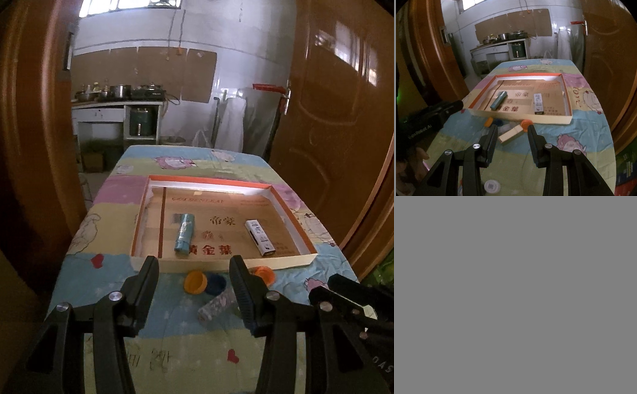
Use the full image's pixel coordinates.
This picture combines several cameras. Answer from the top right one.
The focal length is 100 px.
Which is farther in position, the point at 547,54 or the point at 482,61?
the point at 482,61

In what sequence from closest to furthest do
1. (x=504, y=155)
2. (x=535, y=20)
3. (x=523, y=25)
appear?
1. (x=504, y=155)
2. (x=535, y=20)
3. (x=523, y=25)

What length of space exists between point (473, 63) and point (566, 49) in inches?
79.65

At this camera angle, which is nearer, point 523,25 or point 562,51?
point 562,51

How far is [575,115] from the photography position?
0.23 m

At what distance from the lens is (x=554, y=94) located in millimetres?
308

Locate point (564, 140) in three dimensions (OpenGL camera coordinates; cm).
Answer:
(10.8, -9.3, -18.3)

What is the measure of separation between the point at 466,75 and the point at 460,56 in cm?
65.6

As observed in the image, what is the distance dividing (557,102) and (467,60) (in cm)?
291.7

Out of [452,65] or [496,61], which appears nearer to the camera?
[452,65]

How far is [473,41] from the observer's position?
2.10 m

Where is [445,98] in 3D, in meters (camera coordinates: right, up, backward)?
(-0.282, -0.001, -0.316)

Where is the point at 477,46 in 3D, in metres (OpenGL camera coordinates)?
(-0.828, 1.126, -1.809)

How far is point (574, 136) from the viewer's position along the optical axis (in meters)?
0.18

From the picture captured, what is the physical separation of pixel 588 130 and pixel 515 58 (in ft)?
6.00

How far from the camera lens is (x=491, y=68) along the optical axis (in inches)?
79.47

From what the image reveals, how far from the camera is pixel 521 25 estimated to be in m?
1.67

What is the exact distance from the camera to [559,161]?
5.6 cm

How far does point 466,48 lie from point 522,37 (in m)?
1.77

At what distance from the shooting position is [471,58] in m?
2.40

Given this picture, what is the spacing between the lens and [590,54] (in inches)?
28.28

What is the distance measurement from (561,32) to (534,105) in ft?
4.51

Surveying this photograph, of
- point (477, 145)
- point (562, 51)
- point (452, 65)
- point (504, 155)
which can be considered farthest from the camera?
point (562, 51)
